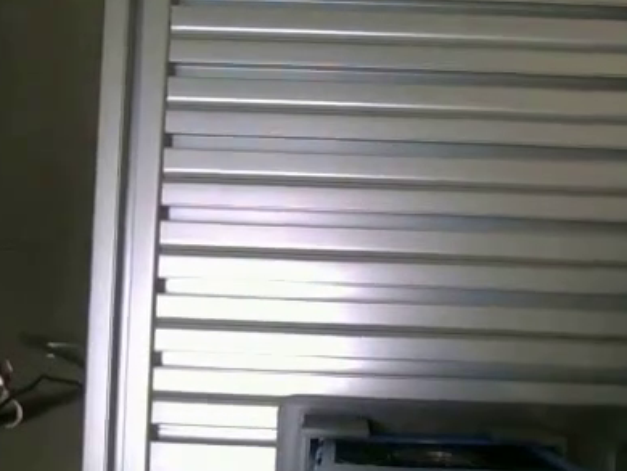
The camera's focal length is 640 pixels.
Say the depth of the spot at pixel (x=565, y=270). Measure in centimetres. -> 33.4
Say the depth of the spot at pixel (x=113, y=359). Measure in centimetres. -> 34.6
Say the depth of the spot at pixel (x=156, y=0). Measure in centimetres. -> 37.1
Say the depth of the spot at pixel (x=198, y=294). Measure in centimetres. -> 34.7
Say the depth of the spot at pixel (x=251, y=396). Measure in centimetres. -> 33.7
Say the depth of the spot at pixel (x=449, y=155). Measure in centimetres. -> 34.7
